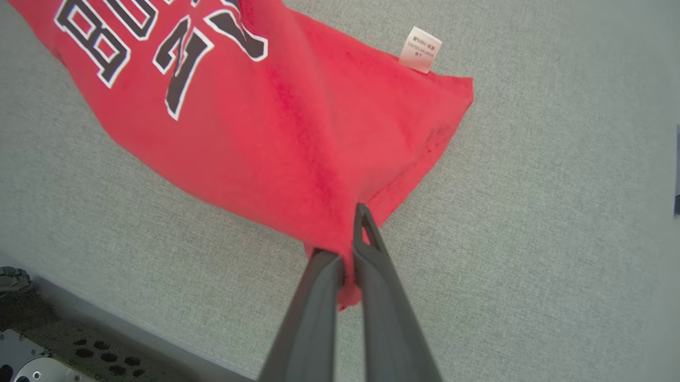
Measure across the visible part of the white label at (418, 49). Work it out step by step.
Physical size ≈ 2.7 cm
Edge pixels: (405, 43), (434, 58)
Apparent size = √((434 − 405)² + (58 − 43)²) = 33 px
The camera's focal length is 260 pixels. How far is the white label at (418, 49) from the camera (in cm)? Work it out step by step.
Depth = focal length × physical size ÷ apparent size = 260 × 2.7 ÷ 33 = 21.3 cm
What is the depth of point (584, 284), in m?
0.22
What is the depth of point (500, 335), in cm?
20.5
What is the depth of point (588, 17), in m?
0.28
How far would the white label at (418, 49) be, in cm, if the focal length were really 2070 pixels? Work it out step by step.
Depth = focal length × physical size ÷ apparent size = 2070 × 2.7 ÷ 33 = 169.4 cm
